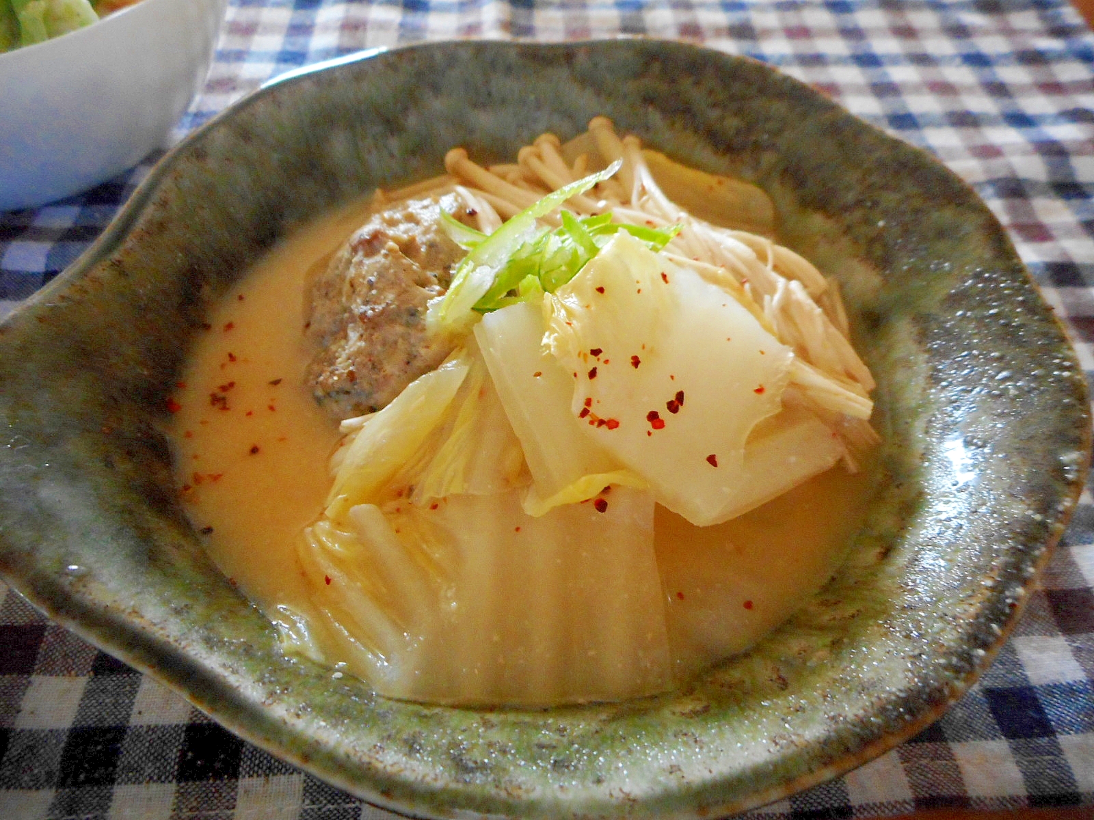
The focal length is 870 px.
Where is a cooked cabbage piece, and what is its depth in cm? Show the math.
Pixel: (495, 599)
Endpoints: (314, 586), (662, 609)
Span in pixels = sqrt((662 - 314)^2 + (609 - 586)^2) = 349 px
Physical span: about 6.1 cm
Distance = focal length * physical span / span in pixels = 870 * 6.1 / 349 = 15.2 cm
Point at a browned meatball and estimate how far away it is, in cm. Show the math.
Pixel: (382, 307)
Endpoints: (334, 415), (428, 198)
Span in pixels = sqrt((428 - 334)^2 + (415 - 198)^2) = 236 px
Physical span: about 4.8 cm
Distance = focal length * physical span / span in pixels = 870 * 4.8 / 236 = 17.7 cm
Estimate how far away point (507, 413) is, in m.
0.159
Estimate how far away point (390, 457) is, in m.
0.161
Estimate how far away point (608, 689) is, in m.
0.143
